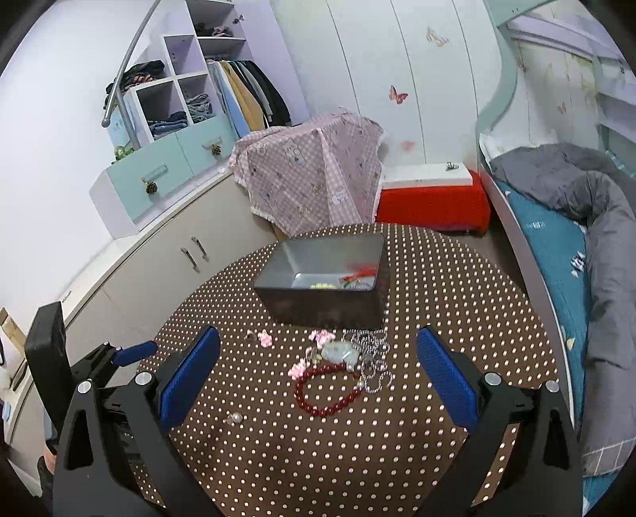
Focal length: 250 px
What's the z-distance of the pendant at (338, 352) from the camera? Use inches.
9.6 in.
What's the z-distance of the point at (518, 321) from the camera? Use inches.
7.8 in.
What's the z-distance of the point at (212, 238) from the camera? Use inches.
38.9 in.
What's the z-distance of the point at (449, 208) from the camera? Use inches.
49.6 in.
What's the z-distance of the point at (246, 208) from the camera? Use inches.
46.1 in.
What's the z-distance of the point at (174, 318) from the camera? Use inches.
15.0 in.
